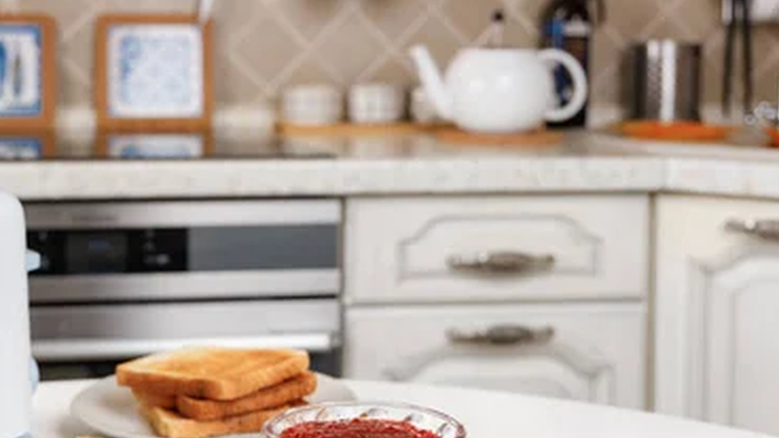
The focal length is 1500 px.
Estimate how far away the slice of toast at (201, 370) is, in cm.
104.3
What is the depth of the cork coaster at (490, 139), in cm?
256.2
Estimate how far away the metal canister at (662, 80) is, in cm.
285.0
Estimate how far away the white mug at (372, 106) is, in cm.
280.3
